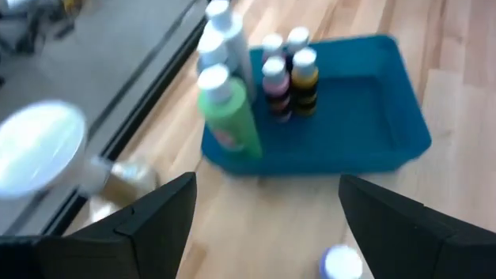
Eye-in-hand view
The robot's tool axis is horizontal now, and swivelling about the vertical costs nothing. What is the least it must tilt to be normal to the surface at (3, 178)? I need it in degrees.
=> 75 deg
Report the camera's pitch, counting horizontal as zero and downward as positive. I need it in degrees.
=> 58 deg
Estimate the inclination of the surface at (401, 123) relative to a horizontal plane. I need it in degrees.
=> 86 deg
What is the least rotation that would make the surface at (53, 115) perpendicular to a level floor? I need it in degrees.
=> 71 deg
